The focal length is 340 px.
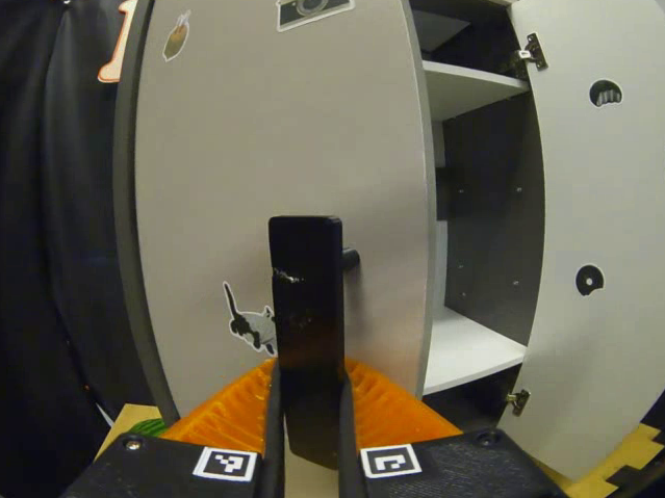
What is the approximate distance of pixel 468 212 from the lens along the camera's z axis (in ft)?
0.824

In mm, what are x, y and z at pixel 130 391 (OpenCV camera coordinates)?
(-229, 200, 306)

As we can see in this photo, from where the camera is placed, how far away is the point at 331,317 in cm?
10.8

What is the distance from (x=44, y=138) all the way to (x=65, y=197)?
0.078m

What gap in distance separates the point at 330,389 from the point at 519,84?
210mm

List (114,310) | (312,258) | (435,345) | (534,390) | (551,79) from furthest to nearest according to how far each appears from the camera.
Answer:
(114,310), (435,345), (534,390), (551,79), (312,258)

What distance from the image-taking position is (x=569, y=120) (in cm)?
13.2

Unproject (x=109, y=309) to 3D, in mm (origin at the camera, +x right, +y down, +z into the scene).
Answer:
(-226, 78, 284)

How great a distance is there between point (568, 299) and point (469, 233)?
0.378 ft

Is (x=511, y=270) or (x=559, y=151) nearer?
(x=559, y=151)

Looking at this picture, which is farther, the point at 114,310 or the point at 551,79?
the point at 114,310

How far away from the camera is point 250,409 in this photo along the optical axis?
100mm

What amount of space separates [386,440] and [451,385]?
9.7 centimetres

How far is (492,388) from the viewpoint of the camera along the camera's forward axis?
21.2cm

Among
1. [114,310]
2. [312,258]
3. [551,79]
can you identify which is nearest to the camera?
[312,258]

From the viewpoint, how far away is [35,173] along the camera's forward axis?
227 mm

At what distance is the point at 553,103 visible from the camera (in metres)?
0.140

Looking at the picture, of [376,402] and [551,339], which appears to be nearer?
[376,402]

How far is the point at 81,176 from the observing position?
0.819ft

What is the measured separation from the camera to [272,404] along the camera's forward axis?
10.4cm

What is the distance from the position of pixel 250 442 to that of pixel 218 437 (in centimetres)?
1.0

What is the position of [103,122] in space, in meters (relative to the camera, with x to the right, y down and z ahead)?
(-0.222, -0.135, 0.245)

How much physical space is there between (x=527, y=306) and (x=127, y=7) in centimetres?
48.6
